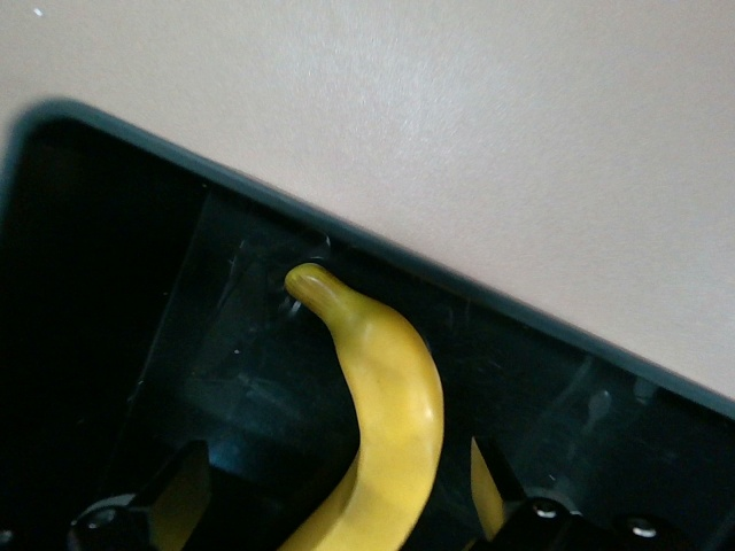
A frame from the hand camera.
1. The spot at (219, 511) to the spot at (318, 93), how far?
A: 0.101 m B: 0.212 m
B
2. The spot at (145, 392) to the spot at (548, 36), how far?
A: 0.488 m B: 0.243 m
B
3. The spot at (682, 222) to the spot at (708, 201), how far?
0.013 m.
4. What's the depth of the spot at (708, 201) in this frame?
A: 0.323 m B: 0.192 m C: 0.115 m
B
5. For this image, determine the depth of the spot at (219, 511).
A: 0.127 m B: 0.230 m C: 0.752 m D: 0.416 m
B
6. Work out whether the spot at (682, 222) or the spot at (498, 510) is the more distant one.
A: the spot at (498, 510) B: the spot at (682, 222)
B
